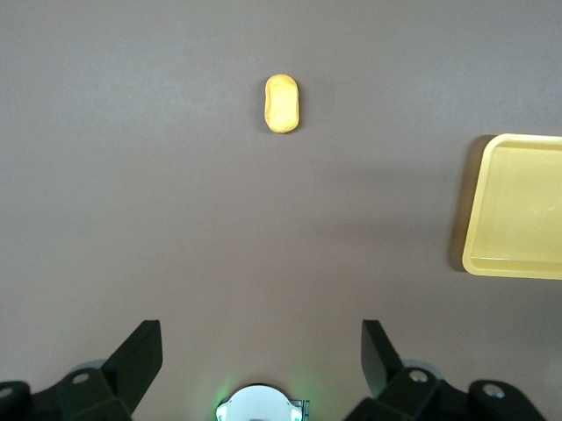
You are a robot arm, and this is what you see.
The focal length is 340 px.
<question>Determine whether the small oblong yellow-orange potato is narrower than 100 mm. Return a boolean.</question>
<answer>true</answer>
